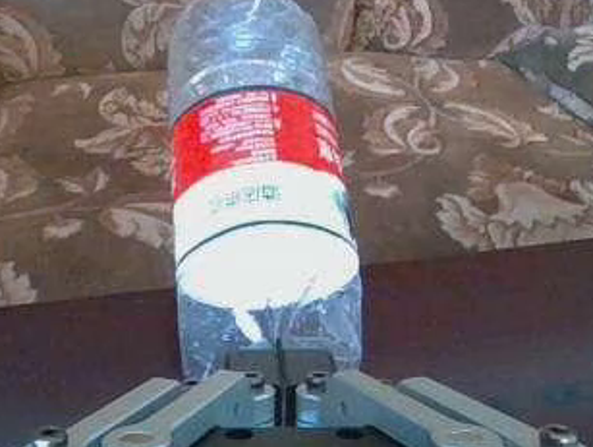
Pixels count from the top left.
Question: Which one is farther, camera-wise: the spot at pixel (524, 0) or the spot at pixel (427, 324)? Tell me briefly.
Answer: The spot at pixel (524, 0).

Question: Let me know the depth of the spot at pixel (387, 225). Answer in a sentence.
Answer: I'd estimate 94.2 cm.

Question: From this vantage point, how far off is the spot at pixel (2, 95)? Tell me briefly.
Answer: 107.5 cm from the camera.

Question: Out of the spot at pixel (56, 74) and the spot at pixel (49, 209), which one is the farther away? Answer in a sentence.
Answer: The spot at pixel (56, 74) is more distant.

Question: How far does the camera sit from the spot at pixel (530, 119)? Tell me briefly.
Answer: 117.1 cm from the camera.

